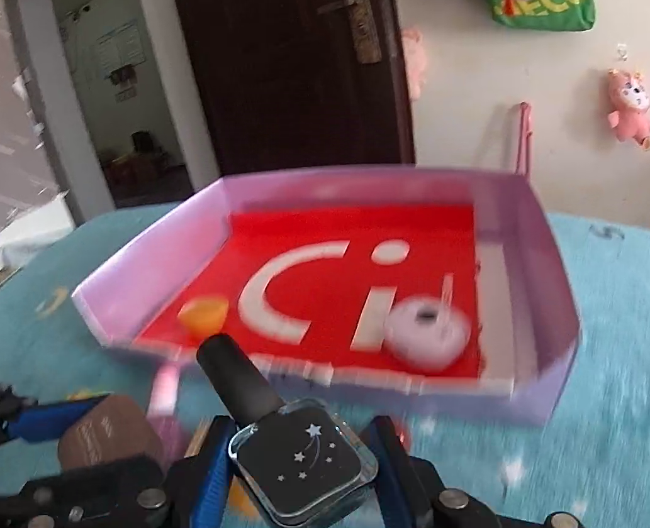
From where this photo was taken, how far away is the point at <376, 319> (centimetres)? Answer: 27.1cm
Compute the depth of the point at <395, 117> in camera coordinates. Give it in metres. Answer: 0.940m
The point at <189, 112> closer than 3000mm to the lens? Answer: Yes
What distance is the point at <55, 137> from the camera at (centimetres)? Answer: 181.3cm
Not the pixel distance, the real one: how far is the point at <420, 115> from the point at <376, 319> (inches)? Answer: 44.2in
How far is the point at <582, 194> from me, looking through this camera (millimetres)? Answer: 1105mm
